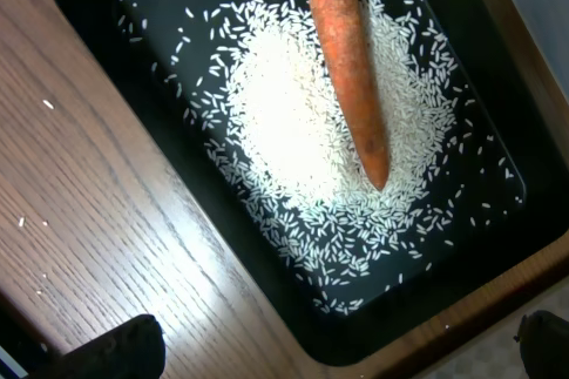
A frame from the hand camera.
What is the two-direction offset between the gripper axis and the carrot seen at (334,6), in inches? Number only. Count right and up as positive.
[-0.1, 3.0]
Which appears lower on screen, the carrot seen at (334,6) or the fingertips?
the fingertips
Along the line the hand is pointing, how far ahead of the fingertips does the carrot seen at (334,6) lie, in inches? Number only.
6.2
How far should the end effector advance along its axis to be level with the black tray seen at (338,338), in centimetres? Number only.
11.4
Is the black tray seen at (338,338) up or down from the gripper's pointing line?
down
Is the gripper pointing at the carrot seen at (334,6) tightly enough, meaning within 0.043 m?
no
